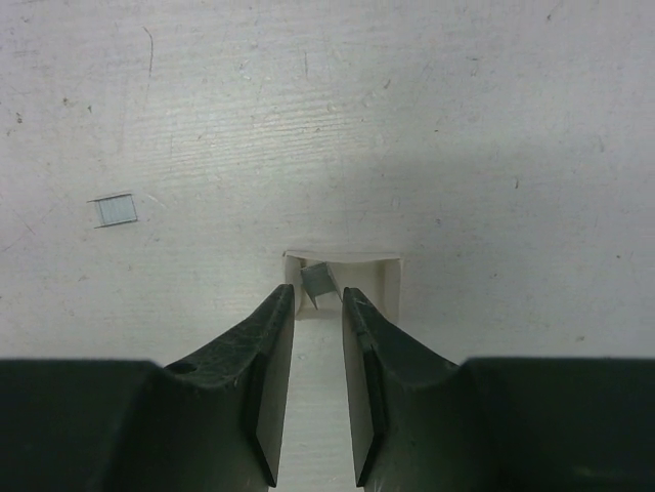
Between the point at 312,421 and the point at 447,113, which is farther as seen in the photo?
the point at 312,421

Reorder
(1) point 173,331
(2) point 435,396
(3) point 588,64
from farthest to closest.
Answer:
(1) point 173,331
(3) point 588,64
(2) point 435,396

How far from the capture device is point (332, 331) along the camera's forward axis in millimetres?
193

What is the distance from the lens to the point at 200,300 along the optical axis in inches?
7.62

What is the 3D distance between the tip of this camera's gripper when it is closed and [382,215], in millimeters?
54

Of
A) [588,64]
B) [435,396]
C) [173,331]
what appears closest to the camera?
[435,396]

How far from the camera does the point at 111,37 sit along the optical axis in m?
0.173

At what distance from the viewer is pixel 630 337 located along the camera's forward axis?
0.187 m

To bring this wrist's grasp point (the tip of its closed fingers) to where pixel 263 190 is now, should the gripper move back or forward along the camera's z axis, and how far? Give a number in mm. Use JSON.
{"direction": "forward", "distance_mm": 33}

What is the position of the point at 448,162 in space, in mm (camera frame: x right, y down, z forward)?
(54, -36, 177)

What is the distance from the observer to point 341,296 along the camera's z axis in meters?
0.189

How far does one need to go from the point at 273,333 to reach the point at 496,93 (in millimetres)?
142

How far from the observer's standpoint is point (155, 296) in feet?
0.637

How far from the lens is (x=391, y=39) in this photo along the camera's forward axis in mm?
169

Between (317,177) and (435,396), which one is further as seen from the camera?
(317,177)

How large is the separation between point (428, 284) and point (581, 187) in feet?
0.261

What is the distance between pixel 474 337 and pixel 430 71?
0.401 ft

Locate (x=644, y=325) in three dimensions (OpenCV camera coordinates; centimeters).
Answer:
(14.9, 3.8, 18.6)

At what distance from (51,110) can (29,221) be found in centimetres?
5.4

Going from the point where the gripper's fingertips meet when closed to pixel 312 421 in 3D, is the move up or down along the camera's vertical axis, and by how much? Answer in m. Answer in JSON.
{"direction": "down", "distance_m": 0.071}

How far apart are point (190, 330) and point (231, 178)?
7.7cm

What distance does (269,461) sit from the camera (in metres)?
0.084

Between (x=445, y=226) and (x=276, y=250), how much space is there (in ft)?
0.255

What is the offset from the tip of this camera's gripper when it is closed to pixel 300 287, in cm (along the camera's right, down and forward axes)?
(-0.9, 0.1, 4.1)

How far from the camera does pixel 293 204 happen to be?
0.183 meters

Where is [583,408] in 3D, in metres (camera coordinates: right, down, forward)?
(0.020, 0.013, 0.031)
